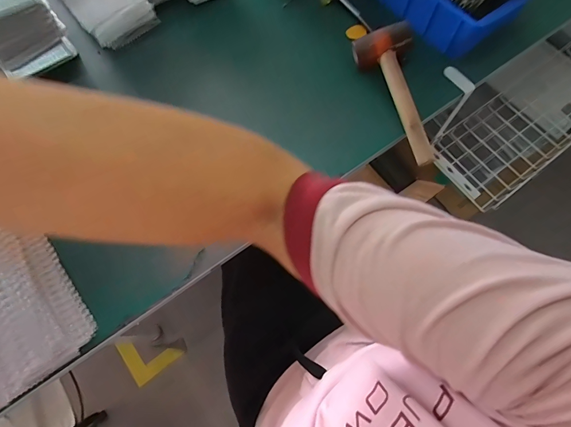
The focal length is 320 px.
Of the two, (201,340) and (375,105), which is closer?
(375,105)

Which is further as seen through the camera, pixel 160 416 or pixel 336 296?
pixel 160 416

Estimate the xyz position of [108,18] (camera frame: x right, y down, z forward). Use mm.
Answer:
(-290, -321, 537)

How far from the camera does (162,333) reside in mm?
1097

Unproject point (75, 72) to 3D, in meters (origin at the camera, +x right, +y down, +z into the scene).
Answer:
(-0.374, -0.253, 0.588)

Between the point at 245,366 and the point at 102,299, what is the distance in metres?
0.246

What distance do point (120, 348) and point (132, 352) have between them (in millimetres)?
38

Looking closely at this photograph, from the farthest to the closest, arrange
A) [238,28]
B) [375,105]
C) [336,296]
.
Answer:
[238,28], [375,105], [336,296]

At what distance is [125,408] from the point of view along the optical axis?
1.027m

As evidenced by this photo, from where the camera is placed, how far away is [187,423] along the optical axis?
1.037 m

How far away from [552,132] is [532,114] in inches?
2.41

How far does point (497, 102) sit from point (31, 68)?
3.037 feet

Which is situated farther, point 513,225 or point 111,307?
point 513,225

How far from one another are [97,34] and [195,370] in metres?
0.982

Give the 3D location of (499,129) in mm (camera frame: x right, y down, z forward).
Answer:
(521, -205, 771)

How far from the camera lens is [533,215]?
2.971 feet

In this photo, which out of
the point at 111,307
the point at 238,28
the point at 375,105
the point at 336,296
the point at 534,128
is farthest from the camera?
the point at 534,128

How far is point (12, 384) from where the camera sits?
0.315m

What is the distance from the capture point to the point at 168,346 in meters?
1.091

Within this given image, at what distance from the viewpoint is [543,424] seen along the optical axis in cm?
12.8

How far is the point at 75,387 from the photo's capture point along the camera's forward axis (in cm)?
101.5

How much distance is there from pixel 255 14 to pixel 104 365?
42.77 inches

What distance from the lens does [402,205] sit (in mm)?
182
